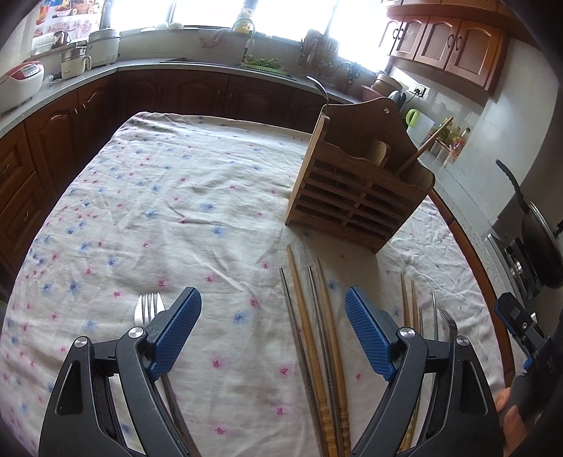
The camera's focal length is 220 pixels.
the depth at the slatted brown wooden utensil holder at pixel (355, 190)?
22.2 centimeters

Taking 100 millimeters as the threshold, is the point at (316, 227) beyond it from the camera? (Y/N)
Y

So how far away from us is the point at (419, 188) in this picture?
20.1 centimeters

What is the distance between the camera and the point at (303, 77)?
124.2 centimeters

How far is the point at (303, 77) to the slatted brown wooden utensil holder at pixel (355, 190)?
146.2 centimeters

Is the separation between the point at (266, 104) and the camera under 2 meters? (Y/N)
Y

